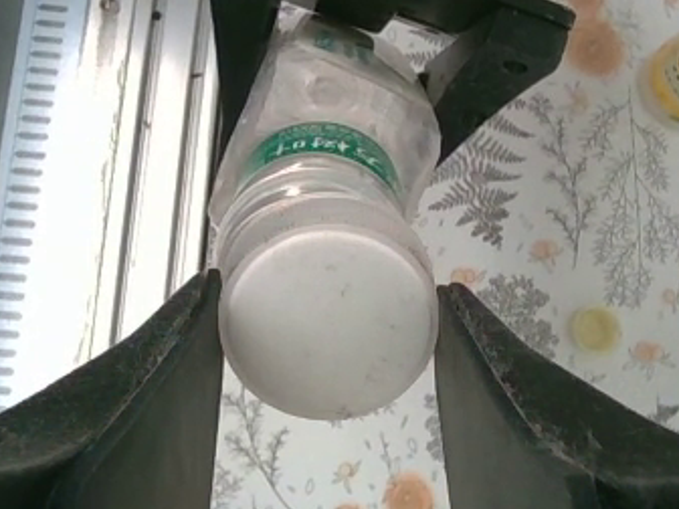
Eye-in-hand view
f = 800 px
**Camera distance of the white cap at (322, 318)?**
About 14.2 centimetres.

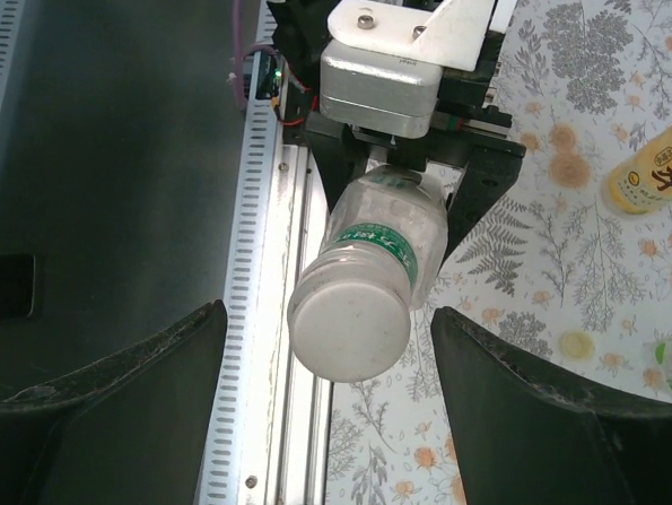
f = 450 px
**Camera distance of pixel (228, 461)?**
About 46.6 centimetres.

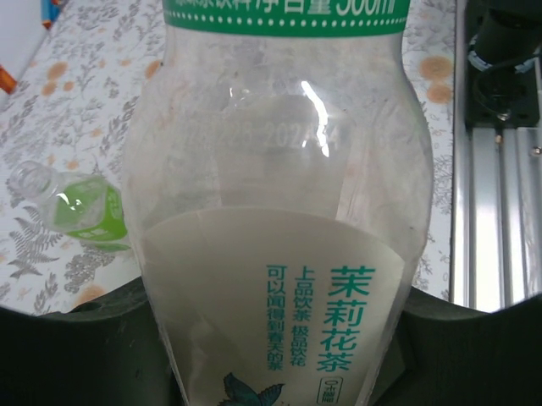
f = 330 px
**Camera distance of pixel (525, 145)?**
About 35.1 centimetres.

